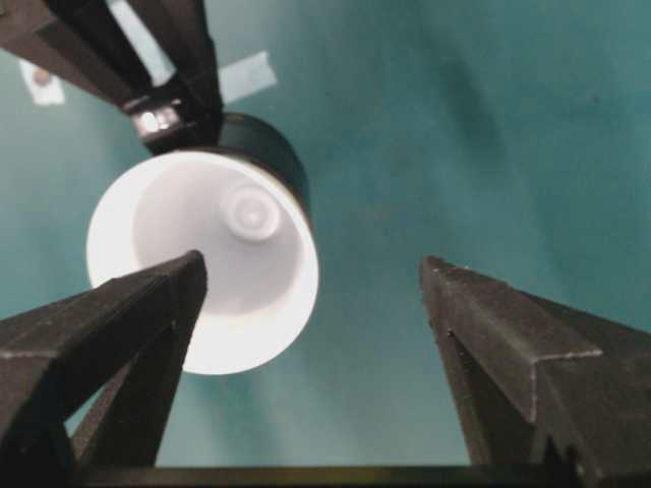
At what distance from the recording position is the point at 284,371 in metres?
0.358

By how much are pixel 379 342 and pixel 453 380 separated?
0.221 meters

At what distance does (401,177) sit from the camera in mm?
352

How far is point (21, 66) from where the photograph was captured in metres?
0.368

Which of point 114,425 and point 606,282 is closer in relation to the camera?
point 114,425

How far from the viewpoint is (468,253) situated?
34.9cm

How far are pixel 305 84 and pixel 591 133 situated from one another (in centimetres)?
15.2

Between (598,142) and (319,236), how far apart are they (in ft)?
0.502

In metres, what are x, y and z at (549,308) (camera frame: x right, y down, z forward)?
(0.038, 0.009, 0.111)

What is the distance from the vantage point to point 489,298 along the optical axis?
0.116m

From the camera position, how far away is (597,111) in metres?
0.342

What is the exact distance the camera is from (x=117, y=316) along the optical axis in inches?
4.20

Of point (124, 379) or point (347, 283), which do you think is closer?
point (124, 379)

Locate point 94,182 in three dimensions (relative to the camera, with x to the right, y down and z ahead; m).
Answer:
(-0.126, -0.039, 0.366)

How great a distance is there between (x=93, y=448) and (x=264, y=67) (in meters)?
0.276

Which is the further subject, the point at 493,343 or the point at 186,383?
the point at 186,383

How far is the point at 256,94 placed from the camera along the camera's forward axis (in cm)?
35.7

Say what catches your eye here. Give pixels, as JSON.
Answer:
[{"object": "cup", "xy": [239, 229]}]
